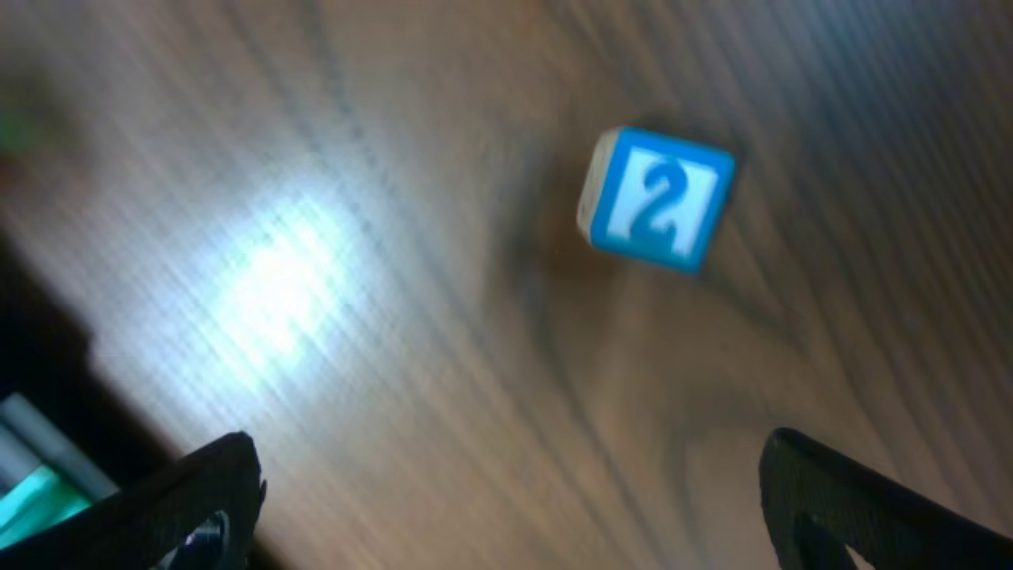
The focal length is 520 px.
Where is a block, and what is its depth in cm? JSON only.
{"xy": [659, 176], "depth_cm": 12.6}
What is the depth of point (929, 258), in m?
0.16
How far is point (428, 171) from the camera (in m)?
0.16
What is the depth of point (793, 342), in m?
0.17
